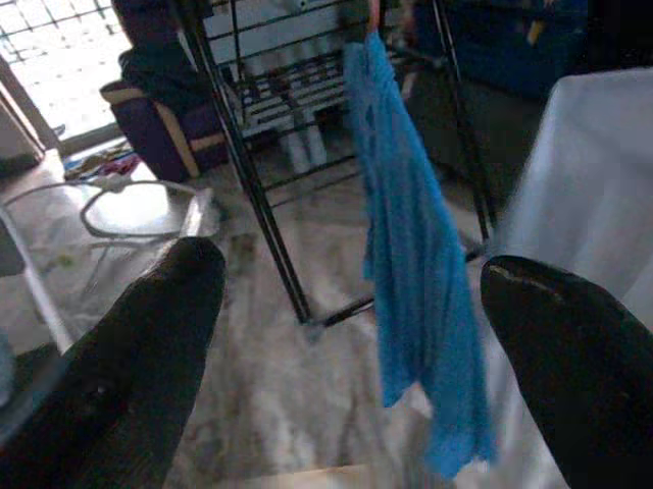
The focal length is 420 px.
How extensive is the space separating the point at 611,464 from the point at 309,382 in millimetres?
954

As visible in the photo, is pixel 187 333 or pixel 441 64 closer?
pixel 187 333

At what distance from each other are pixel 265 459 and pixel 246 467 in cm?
4.1

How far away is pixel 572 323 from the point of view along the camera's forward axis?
70mm

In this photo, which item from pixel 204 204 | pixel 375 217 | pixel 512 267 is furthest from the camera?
pixel 204 204

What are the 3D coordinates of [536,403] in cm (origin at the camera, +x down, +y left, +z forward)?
(3.2, -4.0, 8.1)

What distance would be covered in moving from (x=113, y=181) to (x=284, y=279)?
75.3 centimetres

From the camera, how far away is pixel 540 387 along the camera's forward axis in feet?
0.262

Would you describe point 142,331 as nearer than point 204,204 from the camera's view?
Yes

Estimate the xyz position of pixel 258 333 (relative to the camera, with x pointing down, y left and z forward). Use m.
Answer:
(0.240, 0.190, 1.105)

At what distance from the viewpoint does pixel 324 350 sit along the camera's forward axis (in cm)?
102.5

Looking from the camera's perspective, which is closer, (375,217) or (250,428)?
(375,217)

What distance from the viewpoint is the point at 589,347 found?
66 millimetres

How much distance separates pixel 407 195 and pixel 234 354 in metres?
0.796

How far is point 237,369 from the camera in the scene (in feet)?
3.384

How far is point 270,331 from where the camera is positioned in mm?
1103

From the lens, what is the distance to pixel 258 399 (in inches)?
37.66

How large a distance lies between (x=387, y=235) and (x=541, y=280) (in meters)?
0.424

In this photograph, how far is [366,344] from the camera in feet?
3.333

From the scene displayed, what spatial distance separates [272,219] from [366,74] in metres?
0.550

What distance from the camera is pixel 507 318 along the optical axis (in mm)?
91

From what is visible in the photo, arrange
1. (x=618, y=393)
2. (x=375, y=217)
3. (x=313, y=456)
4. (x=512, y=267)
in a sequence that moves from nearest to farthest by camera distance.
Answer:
(x=618, y=393) < (x=512, y=267) < (x=375, y=217) < (x=313, y=456)

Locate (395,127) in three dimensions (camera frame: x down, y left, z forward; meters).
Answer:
(-0.114, -0.064, 0.411)
